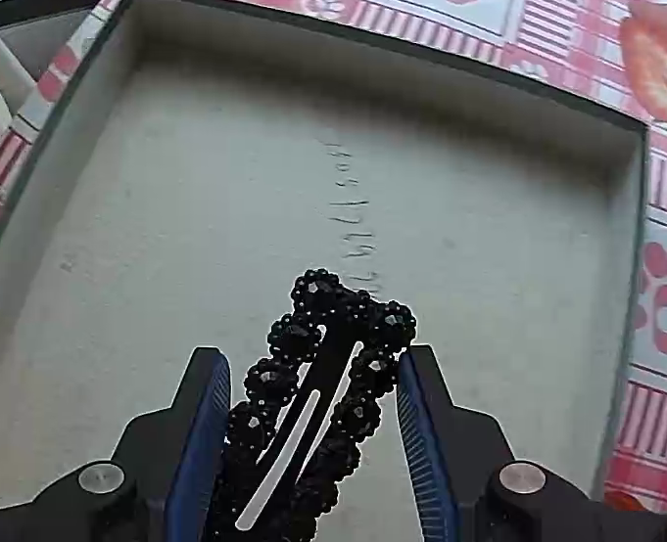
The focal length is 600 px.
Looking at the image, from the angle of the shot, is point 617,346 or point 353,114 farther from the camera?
point 353,114

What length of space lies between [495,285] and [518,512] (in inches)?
5.80

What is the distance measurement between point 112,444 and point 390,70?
17.1 cm

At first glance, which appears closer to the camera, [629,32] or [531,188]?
[531,188]

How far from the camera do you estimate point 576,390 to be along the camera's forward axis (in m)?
0.21

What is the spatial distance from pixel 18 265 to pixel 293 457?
0.455 ft

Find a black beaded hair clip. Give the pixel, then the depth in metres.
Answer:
(314, 426), 0.122 metres

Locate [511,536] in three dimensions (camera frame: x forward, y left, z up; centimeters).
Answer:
(7.6, -2.5, -3.7)

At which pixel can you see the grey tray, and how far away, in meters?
[619, 148], 0.214 meters

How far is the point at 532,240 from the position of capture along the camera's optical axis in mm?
223

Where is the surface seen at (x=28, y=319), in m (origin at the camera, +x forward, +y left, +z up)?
(0.208, 0.115, -0.020)

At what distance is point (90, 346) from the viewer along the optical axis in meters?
0.21

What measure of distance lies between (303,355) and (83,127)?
0.15 meters

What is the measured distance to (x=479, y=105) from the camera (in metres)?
0.22

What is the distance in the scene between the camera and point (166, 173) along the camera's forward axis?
22.6cm

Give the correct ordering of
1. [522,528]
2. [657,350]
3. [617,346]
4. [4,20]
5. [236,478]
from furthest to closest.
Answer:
[4,20] → [657,350] → [617,346] → [236,478] → [522,528]

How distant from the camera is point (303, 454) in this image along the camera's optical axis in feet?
0.40

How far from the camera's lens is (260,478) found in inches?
4.79

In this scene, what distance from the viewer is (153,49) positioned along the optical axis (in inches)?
9.29
